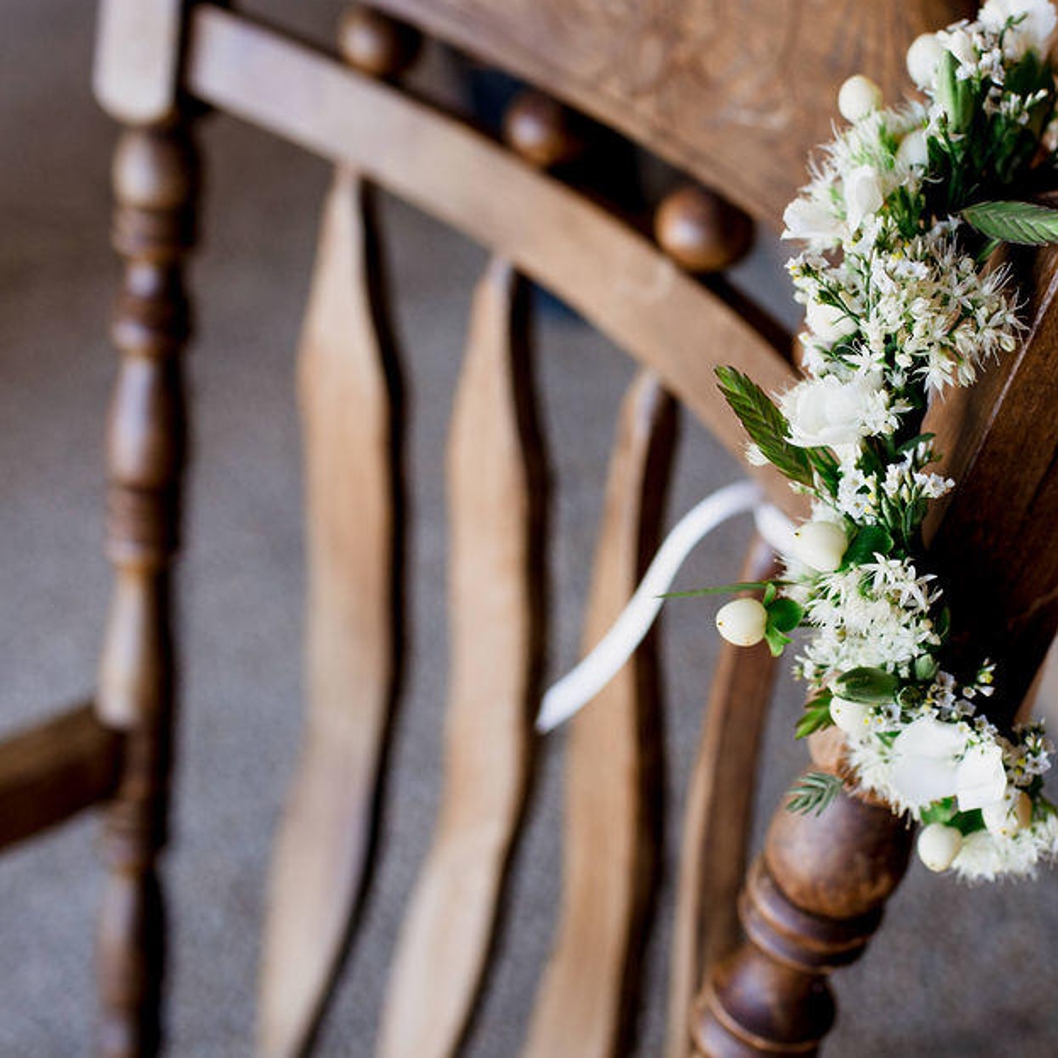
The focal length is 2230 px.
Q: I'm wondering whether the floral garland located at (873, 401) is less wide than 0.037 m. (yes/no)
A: no
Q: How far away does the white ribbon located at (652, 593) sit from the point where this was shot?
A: Looks like 59.6 cm.
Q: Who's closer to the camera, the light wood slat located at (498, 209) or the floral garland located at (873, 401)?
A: It looks like the floral garland is nearer.
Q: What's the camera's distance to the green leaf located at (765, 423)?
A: It's roughly 55.0 cm from the lens.
